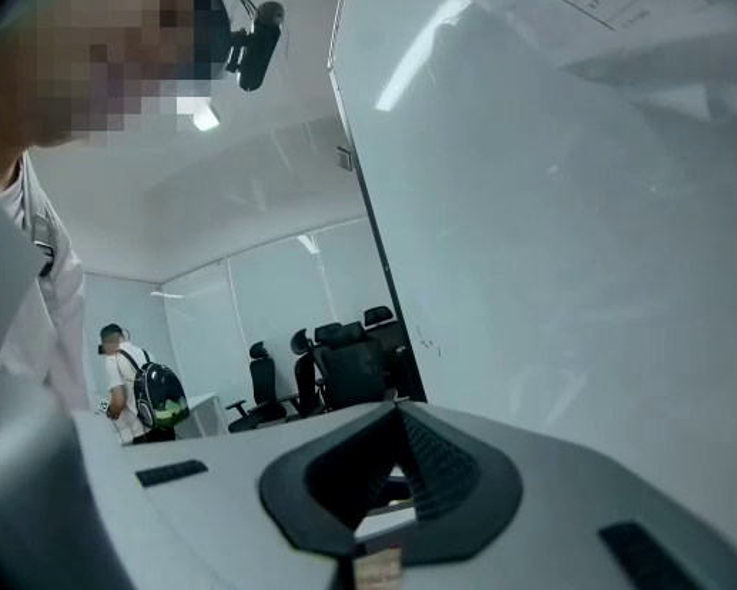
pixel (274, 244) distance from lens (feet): 8.4
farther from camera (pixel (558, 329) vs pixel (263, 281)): pixel (263, 281)
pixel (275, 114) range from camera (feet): 6.7
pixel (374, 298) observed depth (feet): 8.3
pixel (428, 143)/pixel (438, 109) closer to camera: pixel (438, 109)
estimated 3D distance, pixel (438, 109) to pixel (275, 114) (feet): 9.8
